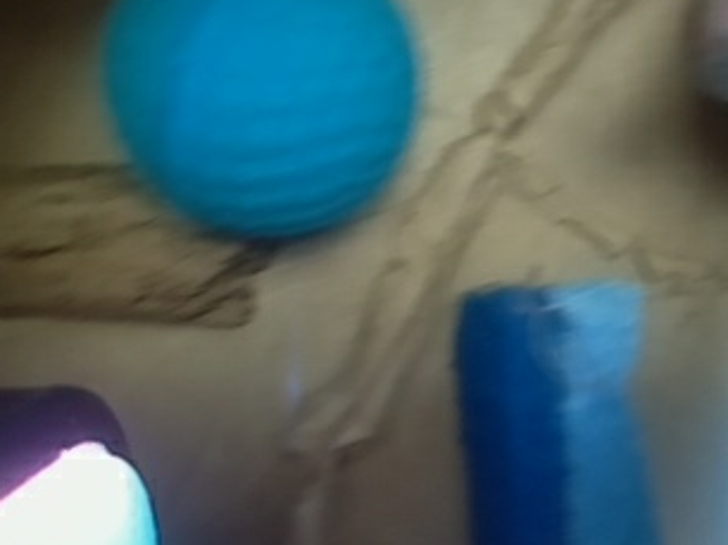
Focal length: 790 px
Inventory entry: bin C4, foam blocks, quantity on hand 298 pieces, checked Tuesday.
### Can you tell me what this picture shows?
A blurry close-up of a bright blue ridged round object and a blue block-like object on a creased brown surface, with a dark object with a bright glowing part in the lower left corner.

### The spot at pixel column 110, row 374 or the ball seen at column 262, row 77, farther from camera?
the spot at pixel column 110, row 374

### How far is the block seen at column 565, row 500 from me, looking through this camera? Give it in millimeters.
116 millimetres

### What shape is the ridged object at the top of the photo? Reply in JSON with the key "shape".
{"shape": "round"}

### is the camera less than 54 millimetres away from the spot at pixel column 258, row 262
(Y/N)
N

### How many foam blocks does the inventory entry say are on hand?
298 pieces

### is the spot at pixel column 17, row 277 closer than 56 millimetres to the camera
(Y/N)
N

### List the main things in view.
Ridged ball, two-tone blue block, brown creased surface, glowing dark object

